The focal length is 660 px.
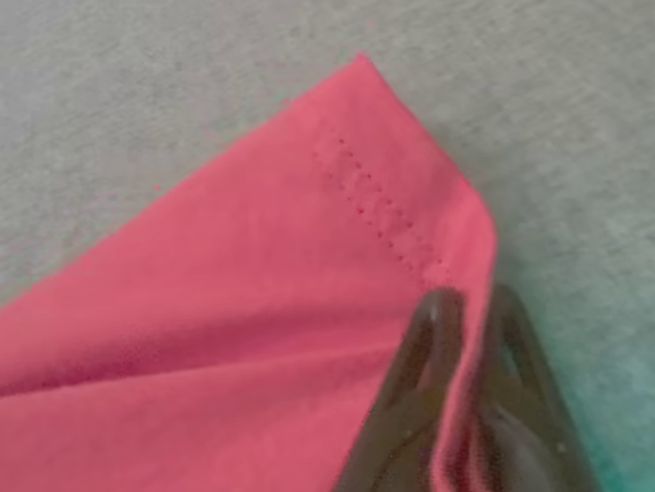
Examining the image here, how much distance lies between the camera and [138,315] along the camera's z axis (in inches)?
4.83

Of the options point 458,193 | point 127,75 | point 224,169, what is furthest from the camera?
point 127,75

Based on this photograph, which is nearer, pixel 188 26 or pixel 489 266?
pixel 489 266

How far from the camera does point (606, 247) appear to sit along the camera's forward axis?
0.098 m

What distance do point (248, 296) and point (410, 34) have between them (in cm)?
6.9

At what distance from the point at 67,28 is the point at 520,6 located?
0.137m

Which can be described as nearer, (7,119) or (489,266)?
(489,266)

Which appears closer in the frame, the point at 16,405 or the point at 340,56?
the point at 16,405

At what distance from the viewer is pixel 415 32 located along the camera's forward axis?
14.3 centimetres

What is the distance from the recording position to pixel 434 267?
10.5 cm

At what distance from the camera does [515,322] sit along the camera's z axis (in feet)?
0.285

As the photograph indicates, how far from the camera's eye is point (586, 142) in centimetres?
11.0

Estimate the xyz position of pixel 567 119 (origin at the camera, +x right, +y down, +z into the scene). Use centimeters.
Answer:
(4.3, -2.3, 11.4)

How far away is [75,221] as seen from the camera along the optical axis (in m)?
0.152

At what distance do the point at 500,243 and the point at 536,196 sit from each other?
0.011 m

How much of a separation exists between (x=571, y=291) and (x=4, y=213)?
0.128 m

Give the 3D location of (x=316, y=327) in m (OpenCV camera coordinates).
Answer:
(-0.001, 0.013, 0.110)

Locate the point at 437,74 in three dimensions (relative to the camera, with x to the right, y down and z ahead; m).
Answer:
(0.022, -0.035, 0.134)

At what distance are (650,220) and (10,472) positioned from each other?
0.110 meters

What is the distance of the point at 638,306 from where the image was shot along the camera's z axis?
0.092 metres

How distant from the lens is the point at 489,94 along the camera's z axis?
0.125 meters

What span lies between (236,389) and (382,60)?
76 millimetres

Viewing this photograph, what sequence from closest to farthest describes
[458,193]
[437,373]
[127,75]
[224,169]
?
1. [437,373]
2. [458,193]
3. [224,169]
4. [127,75]
